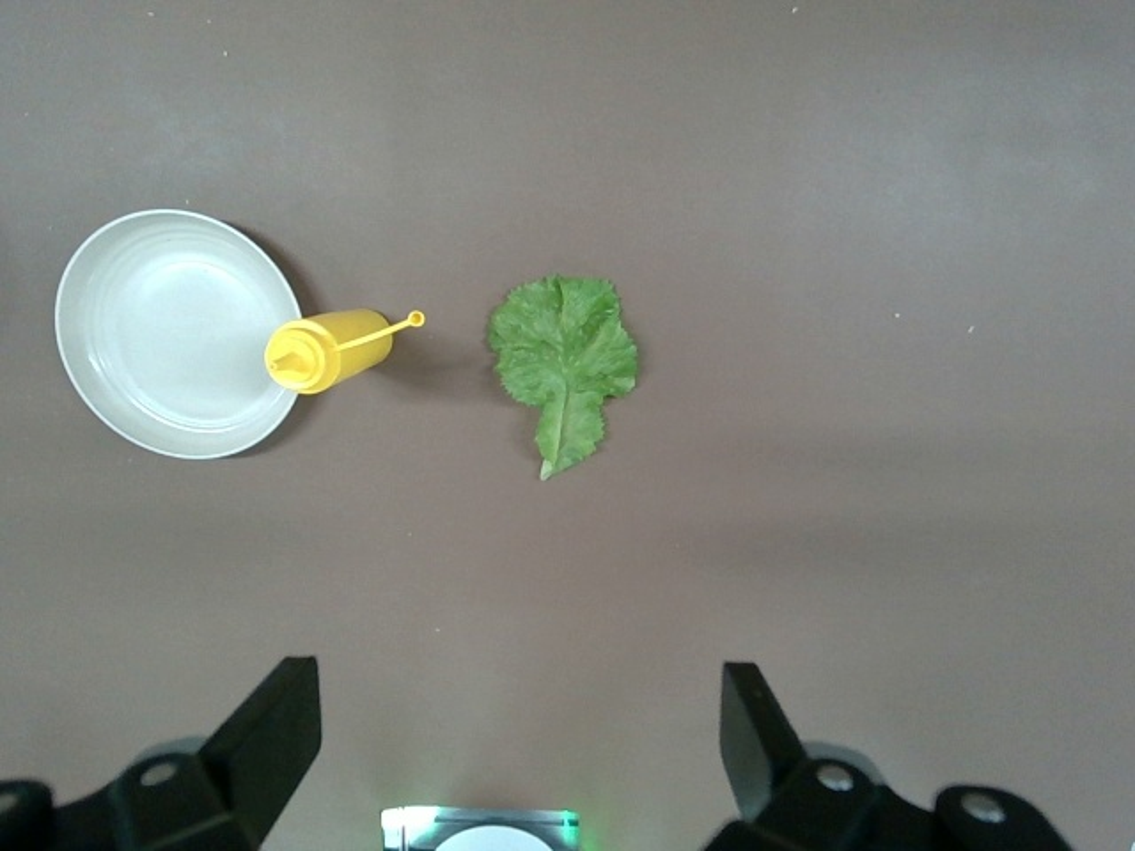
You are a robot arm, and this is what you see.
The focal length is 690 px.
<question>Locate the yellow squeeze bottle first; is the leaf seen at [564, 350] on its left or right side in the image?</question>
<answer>right</answer>
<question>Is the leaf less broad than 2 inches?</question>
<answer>no</answer>
